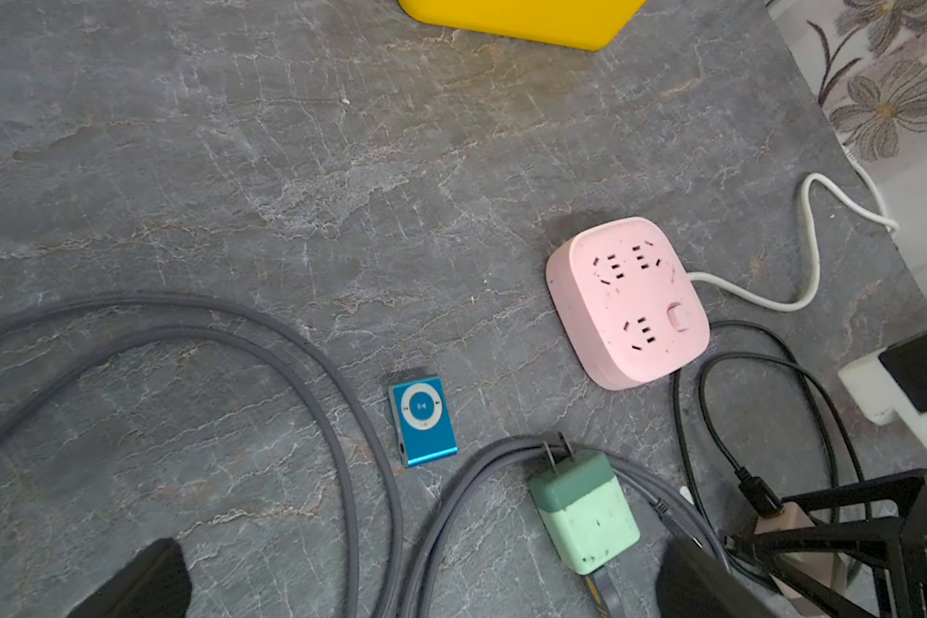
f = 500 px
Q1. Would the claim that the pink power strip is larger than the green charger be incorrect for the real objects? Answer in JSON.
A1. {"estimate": "no"}

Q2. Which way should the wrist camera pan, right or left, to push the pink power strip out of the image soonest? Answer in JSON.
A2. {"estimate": "left"}

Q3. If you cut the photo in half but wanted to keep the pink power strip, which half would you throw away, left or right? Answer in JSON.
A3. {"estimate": "left"}

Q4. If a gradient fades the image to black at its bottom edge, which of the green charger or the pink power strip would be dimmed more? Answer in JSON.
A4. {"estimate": "the green charger"}

